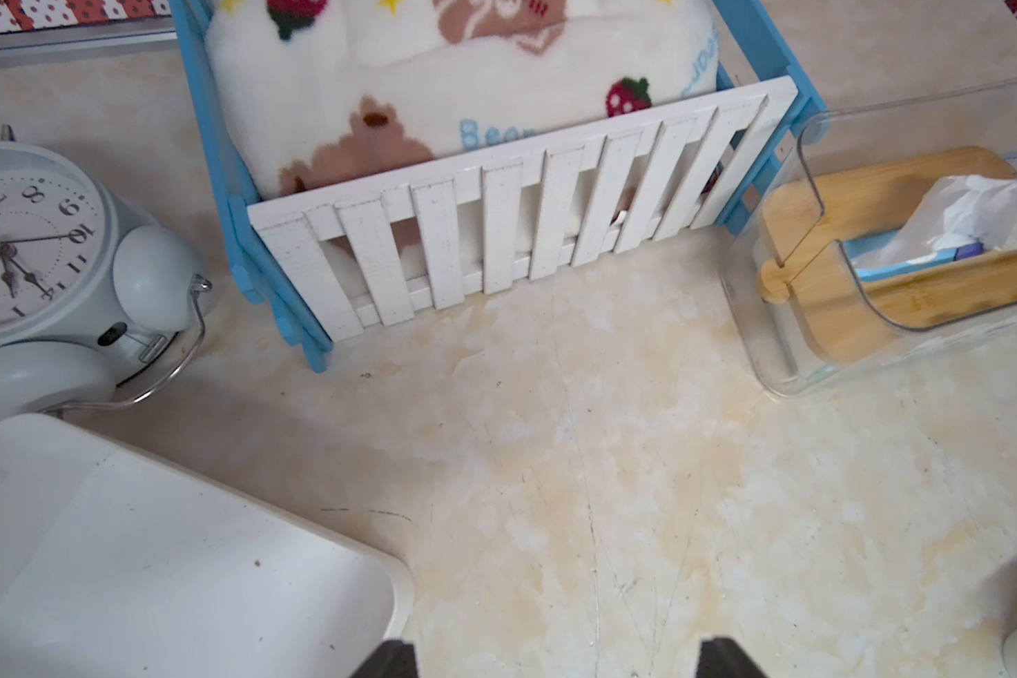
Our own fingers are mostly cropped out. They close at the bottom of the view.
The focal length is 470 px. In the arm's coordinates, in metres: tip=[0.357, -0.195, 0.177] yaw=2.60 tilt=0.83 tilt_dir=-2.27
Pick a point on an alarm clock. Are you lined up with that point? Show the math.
Alarm clock: pixel (41, 284)
Spot straight below the gripper: (503, 618)
Offset right in the image ≈ -0.224 m
Offset up in the image ≈ 0.142 m
Image right, in the arm's axes = (cos(yaw), sin(yaw)) = (cos(2.60), sin(2.60)) = (-0.857, 0.516)
Image up, in the arm's axes = (-sin(yaw), cos(yaw)) = (-0.516, -0.857)
Move = offset right × image right + offset up × image up = -0.224 × (-0.857, 0.516) + 0.142 × (-0.516, -0.857) = (0.119, -0.237) m
Target = tip + move = (0.357, -0.195) + (0.119, -0.237) = (0.476, -0.432) m
Distance to move = √(0.119² + (-0.237)²) = 0.265 m
Lined up (within 0.02 m)? 0.265 ≥ 0.02, so no
